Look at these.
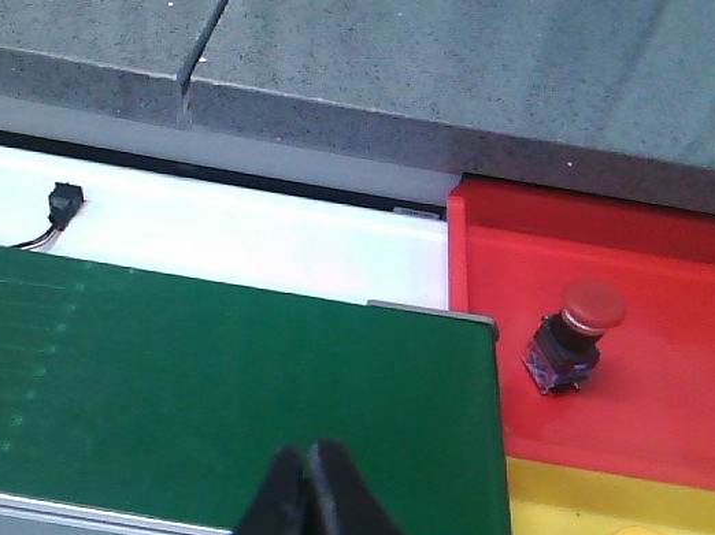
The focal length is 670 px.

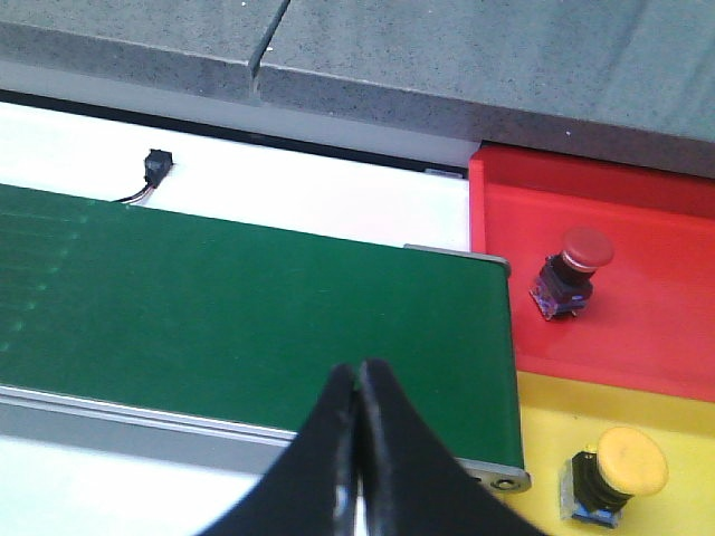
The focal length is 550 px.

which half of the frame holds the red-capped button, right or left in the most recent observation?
Right.
